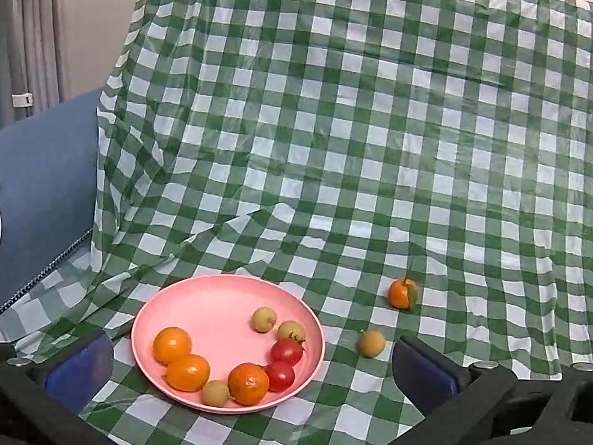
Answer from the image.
Suppose the lens faces north horizontally: is the checked cloth @ [438, 128] more to the west or east of the image centre? East
Stitching this image onto the left end of a panorama, would the checked cloth @ [438, 128] sit nearer the stitch line than the far edge? Yes
